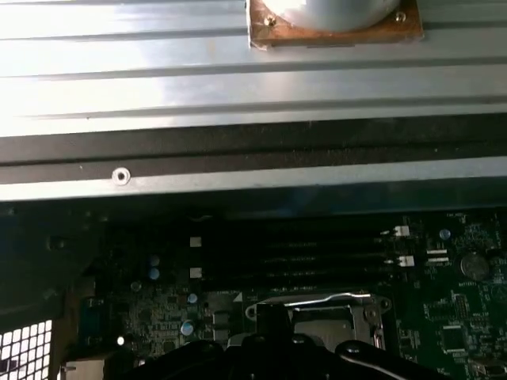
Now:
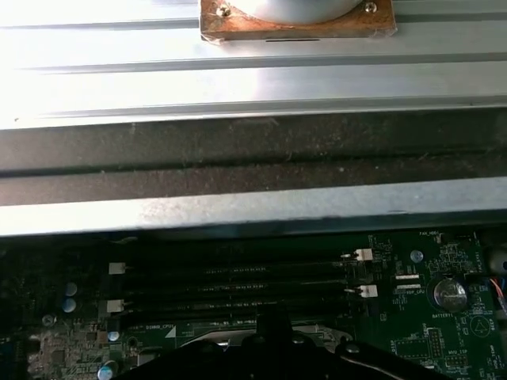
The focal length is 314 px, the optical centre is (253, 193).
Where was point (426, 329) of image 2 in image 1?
[454, 295]
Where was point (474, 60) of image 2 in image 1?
[494, 63]
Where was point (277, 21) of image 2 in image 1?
[318, 30]
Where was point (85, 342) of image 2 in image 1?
[166, 304]
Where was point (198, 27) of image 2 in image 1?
[248, 35]
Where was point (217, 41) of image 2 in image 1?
[265, 47]
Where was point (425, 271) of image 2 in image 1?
[452, 247]
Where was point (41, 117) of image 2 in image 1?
[112, 115]
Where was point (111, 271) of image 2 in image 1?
[191, 244]
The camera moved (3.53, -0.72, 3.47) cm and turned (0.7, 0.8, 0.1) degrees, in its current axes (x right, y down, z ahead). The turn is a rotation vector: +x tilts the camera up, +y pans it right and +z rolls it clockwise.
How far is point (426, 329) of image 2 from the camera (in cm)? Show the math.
Match in image 1: (454, 295)
Lens distortion: small
Without the rotation = (454, 295) rotated by (-0.7, -0.8, -0.1) degrees = (449, 298)
Shift in y = 298 − 329 = -31 px
Pixels from centre = 298 − 193 = 105 px
Depth = (focal length × move down − pixels from centre × move ahead) / shift = (314 × (-0.72) − 105 × 3.47) / (-31) = (-226.08 − 364.35) / (-31) = -590.43 / (-31) = 19.0 cm
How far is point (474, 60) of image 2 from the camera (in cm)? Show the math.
Match in image 1: (494, 63)
Lens distortion: small
Without the rotation = (494, 63) rotated by (-0.7, -0.8, -0.1) degrees = (486, 68)
Shift in x = 486 − 474 = 12 px
Pixels from centre = 486 − 253 = 233 px
Depth = (focal length × move right − pixels from centre × move ahead) / shift = (314 × 3.53 − 233 × 3.47) / 12 = (1108.42 − 808.51) / 12 = 299.91 / 12 = 25.0 cm
